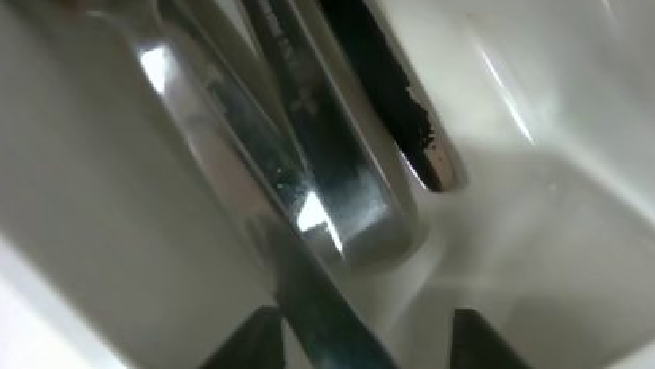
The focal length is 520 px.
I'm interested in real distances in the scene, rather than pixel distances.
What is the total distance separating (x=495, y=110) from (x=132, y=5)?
0.280 ft

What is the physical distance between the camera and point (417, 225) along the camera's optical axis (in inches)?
5.18

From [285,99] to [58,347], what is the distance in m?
0.090

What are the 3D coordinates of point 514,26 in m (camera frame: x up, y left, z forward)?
(0.036, -0.043, 0.113)

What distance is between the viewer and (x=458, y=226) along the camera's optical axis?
0.133m

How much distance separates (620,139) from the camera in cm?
11.6

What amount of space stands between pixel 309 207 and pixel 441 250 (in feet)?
0.122

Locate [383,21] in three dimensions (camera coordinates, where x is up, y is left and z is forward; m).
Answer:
(0.037, -0.013, 0.114)

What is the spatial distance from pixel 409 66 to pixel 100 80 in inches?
2.65

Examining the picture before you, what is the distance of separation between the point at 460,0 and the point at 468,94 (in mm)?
22

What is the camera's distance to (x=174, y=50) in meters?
0.111

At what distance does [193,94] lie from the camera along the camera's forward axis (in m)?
0.114

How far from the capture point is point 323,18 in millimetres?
112

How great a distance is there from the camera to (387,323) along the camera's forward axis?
133mm

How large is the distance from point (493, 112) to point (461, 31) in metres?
0.022

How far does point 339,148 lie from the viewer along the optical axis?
0.397 feet

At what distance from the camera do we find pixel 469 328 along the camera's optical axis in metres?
0.083

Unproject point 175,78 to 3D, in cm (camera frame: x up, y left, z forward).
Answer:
(2.3, 3.3, 11.3)
